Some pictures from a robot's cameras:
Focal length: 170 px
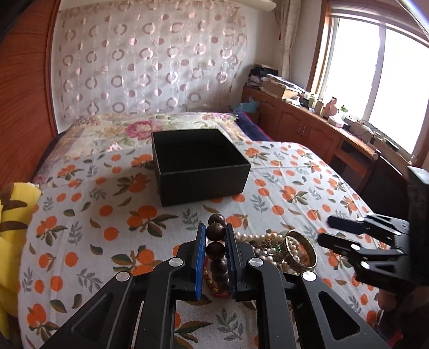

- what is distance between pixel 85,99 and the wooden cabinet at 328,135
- The vector from pixel 85,99 to the wooden cabinet at 328,135 has a length of 2.51 metres.
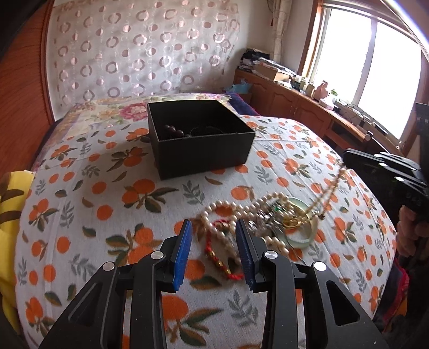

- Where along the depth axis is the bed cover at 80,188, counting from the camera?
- In camera coordinates, the bed cover at 80,188 has a depth of 0.17 metres.
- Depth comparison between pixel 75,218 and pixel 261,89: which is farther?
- Of pixel 75,218 and pixel 261,89, the more remote from the camera is pixel 261,89.
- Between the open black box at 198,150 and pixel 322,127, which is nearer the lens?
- Between pixel 322,127 and the open black box at 198,150, the one more in the foreground is the open black box at 198,150.
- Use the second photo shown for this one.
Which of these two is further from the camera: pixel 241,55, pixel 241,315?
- When pixel 241,55 and pixel 241,315 are compared by camera distance, the farther is pixel 241,55.
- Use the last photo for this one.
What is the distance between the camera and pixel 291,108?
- In camera coordinates, pixel 291,108 has a depth of 1.36 metres.
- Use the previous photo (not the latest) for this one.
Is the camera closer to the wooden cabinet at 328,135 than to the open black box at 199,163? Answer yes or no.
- No
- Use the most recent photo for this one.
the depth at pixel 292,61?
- The depth of pixel 292,61 is 1.48 metres.
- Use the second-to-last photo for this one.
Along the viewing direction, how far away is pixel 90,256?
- Looking through the camera, pixel 90,256 is about 0.15 metres away.
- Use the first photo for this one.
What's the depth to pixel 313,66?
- From where the picture was taken, pixel 313,66 is about 1.47 metres away.
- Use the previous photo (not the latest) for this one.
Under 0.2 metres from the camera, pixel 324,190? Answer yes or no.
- No
